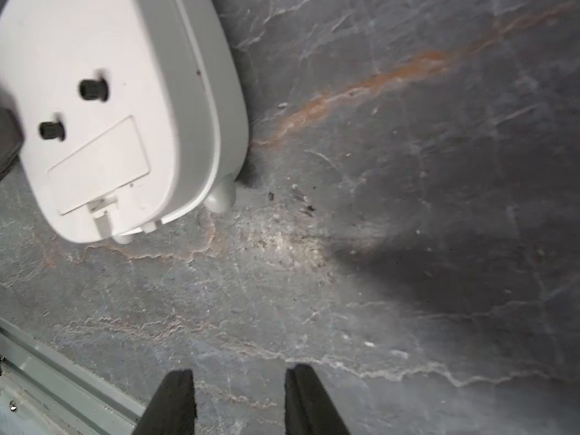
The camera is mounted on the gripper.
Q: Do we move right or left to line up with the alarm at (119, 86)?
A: Left.
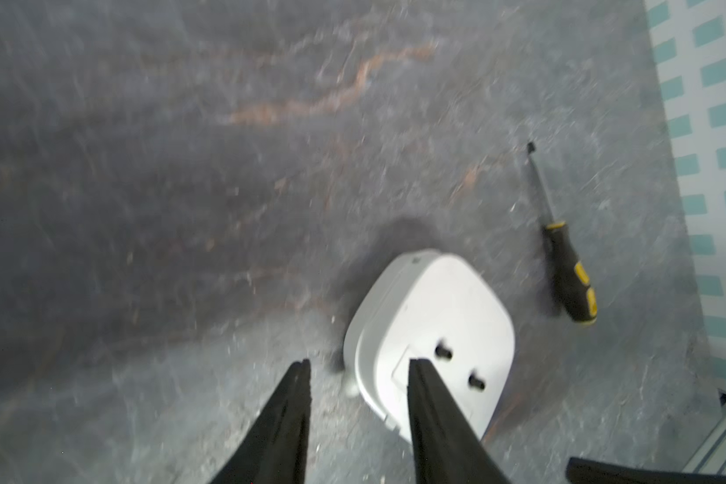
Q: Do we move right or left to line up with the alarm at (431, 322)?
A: Right.
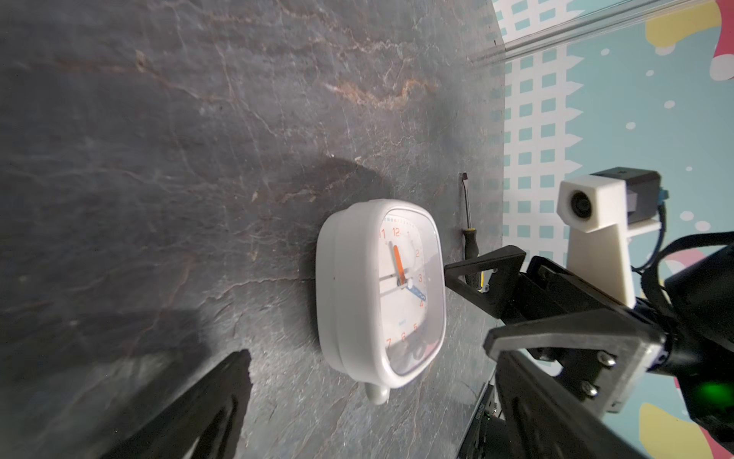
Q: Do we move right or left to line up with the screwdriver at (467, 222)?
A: Right.
